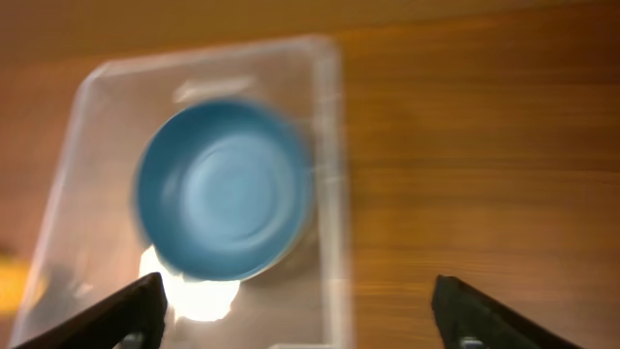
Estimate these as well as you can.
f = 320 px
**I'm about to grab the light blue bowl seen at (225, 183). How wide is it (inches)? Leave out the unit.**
7.6

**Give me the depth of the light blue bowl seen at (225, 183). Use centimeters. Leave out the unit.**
38.2

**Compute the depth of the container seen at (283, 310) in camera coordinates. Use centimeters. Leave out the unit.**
34.8

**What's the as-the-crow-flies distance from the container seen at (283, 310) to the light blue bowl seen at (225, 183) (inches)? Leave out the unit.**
6.4

